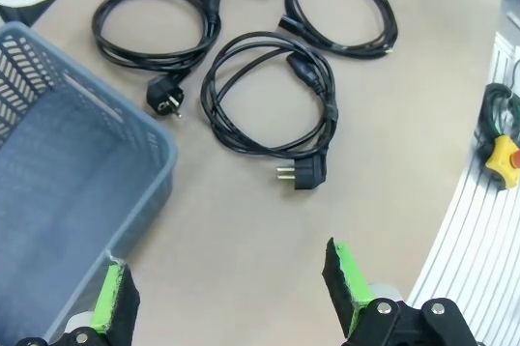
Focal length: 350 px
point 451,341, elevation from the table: 0.294m
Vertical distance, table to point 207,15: 0.016m
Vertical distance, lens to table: 0.372m
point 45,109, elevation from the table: 0.000m
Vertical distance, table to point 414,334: 0.280m
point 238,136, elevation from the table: 0.015m
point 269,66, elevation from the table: 0.000m
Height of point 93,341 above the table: 0.270m
